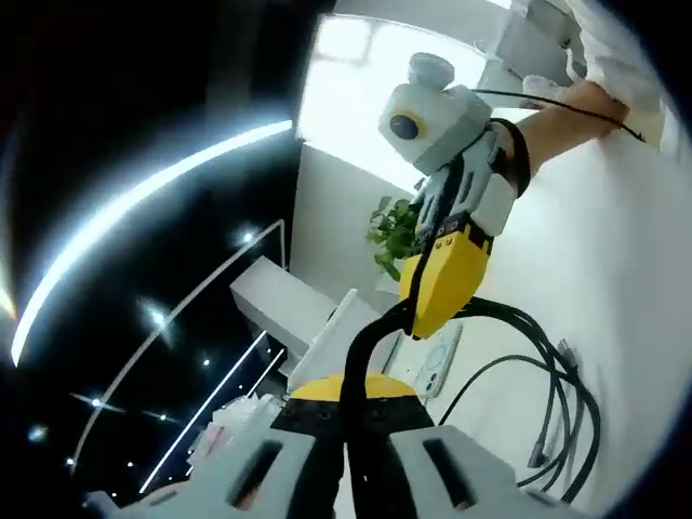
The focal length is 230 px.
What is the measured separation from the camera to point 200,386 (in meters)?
3.410

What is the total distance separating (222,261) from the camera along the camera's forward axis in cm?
283.9

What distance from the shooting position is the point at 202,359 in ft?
10.660

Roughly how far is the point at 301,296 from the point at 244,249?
1.028 meters

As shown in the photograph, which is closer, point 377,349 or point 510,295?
point 510,295

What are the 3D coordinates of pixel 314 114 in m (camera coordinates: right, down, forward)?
(-0.503, -1.877, 2.384)

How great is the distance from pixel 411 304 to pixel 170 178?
191.3 centimetres

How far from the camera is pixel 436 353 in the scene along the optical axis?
373 mm

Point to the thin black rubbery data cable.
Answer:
(562, 411)

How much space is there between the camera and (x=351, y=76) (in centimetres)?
188.6

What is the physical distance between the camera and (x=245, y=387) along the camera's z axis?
16.037ft

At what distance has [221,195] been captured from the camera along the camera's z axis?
2.262 metres

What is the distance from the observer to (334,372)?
63.0 centimetres

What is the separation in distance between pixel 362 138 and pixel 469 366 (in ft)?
8.695

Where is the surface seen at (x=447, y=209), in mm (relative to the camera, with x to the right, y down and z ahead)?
(64, -38, 145)

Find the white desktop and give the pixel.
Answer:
(638, 270)

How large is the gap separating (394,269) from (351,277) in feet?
10.201

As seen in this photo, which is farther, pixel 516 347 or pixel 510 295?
pixel 510 295

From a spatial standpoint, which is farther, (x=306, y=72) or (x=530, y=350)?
(x=306, y=72)
